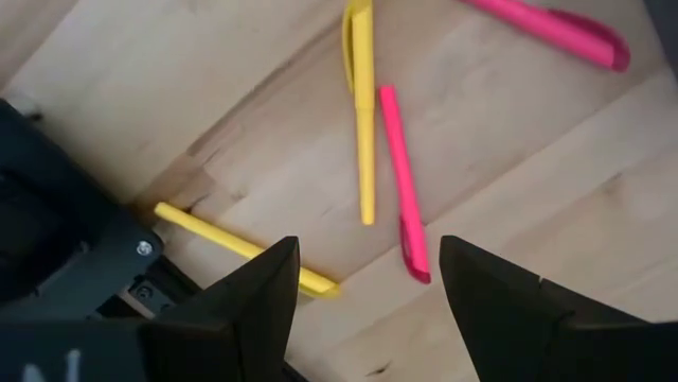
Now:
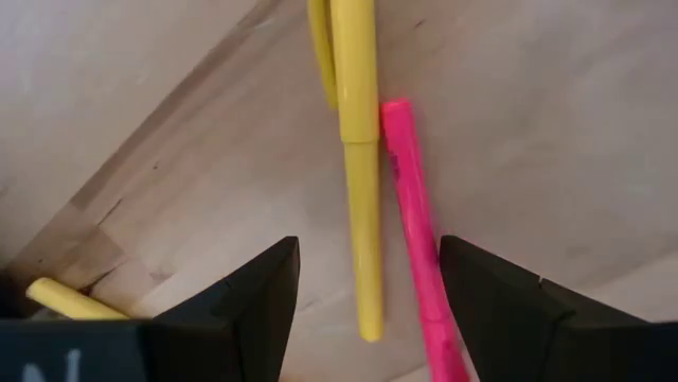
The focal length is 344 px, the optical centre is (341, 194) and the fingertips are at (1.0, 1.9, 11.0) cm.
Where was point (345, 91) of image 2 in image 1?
[359, 82]
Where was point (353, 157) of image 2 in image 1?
[361, 117]
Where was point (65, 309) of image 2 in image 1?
[178, 220]
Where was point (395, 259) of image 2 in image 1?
[383, 172]
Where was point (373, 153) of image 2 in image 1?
[371, 114]
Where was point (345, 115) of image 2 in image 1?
[359, 94]
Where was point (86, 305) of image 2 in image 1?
[189, 218]
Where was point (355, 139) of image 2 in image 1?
[364, 107]
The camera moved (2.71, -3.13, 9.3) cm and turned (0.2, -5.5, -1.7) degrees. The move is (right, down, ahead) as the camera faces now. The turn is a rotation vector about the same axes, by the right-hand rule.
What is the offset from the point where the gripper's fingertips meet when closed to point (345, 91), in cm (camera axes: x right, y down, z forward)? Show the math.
Same point in image 1: (359, 82)
Lens distortion: small
Corrected for the turn = (359, 82) rotated by (-0.2, 5.5, 1.7) degrees = (396, 83)
Disparity in x = 396 - 345 = 51 px
Pixels from centre = 396 - 341 = 55 px
Depth = (focal length * move right - pixels from centre * move ahead) / disparity = (344 * 2.71 - 55 * 9.3) / 51 = (932.24 - 511.5) / 51 = 420.74 / 51 = 8.2 cm
Right of the camera = (x - centre x) * depth / focal length = (345 - 341) * 8.2 / 344 = 0.1 cm
Down from the camera = (y - centre y) * depth / focal length = (91 - 194) * 8.2 / 344 = -2.5 cm
From the fingertips = (right, down, depth) - fingertips = (0.1, -2.5, 8.2) - (1.0, 1.9, 11.0) = (-0.9, -4.4, -2.8) cm
Between the fingers? no
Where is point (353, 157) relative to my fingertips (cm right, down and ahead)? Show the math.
Same point in image 1: (361, 117)
Lens distortion: small
Corrected for the turn = (361, 117) rotated by (-0.2, 5.5, 1.7) degrees = (397, 119)
Disparity in x = 397 - 353 = 44 px
Pixels from centre = 397 - 341 = 56 px
Depth = (focal length * move right - pixels from centre * move ahead) / disparity = (344 * 2.71 - 56 * 9.3) / 44 = (932.24 - 520.8) / 44 = 411.44 / 44 = 9.4 cm
Right of the camera = (x - centre x) * depth / focal length = (353 - 341) * 9.4 / 344 = 0.3 cm
Down from the camera = (y - centre y) * depth / focal length = (157 - 194) * 9.4 / 344 = -1.0 cm
From the fingertips = (right, down, depth) - fingertips = (0.3, -1.0, 9.4) - (1.0, 1.9, 11.0) = (-0.7, -2.9, -1.6) cm
Between the fingers? no
